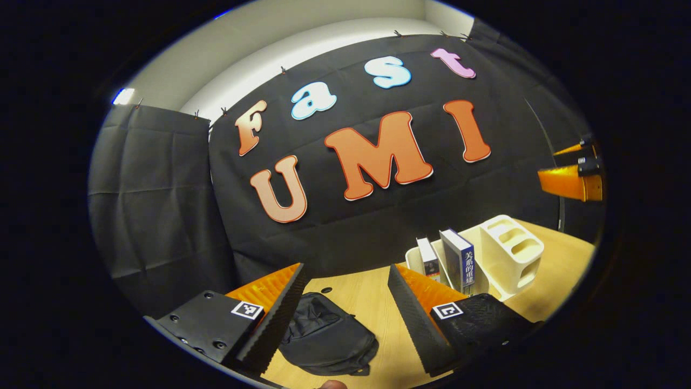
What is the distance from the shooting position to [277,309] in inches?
2.92

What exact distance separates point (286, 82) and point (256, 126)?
0.327 meters

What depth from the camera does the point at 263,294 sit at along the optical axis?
8.7 cm

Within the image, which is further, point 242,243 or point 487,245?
point 242,243

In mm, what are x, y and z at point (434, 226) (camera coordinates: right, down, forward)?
(380, 135, 663)

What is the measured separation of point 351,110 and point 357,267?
0.821 metres

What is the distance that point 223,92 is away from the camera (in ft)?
2.830

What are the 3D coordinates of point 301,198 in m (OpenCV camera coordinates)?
(-0.202, -0.004, 0.772)

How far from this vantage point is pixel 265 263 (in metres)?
0.921

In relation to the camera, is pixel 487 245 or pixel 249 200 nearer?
pixel 487 245

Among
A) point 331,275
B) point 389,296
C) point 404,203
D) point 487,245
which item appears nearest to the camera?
point 487,245

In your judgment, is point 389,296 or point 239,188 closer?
point 389,296

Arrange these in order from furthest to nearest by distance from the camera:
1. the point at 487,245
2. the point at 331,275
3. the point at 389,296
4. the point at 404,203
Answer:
the point at 331,275 → the point at 404,203 → the point at 389,296 → the point at 487,245

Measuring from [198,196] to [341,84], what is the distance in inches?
42.44

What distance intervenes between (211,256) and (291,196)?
0.672m

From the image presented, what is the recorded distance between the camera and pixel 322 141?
70.8 cm

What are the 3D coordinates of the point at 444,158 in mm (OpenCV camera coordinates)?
(397, -184, 596)

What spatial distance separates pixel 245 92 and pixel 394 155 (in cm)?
106.9

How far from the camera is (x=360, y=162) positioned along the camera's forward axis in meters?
0.677

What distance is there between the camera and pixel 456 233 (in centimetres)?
36.3

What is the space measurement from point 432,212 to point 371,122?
49.1cm

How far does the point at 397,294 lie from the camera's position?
0.384 feet

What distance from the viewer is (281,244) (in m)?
0.862
